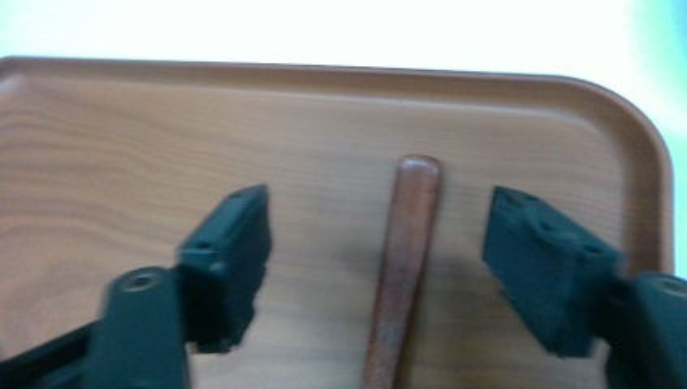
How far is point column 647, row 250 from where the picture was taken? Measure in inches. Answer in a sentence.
It's about 4.1 inches away.
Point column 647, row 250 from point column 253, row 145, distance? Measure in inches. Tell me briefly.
Just about 5.9 inches.
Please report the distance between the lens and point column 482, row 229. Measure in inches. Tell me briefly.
4.8 inches from the camera.
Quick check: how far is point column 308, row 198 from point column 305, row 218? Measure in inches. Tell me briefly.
approx 0.3 inches
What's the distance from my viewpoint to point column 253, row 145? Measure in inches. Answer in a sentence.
I'd estimate 6.4 inches.
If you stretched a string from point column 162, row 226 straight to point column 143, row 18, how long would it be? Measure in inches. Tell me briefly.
Somewhere around 6.0 inches.
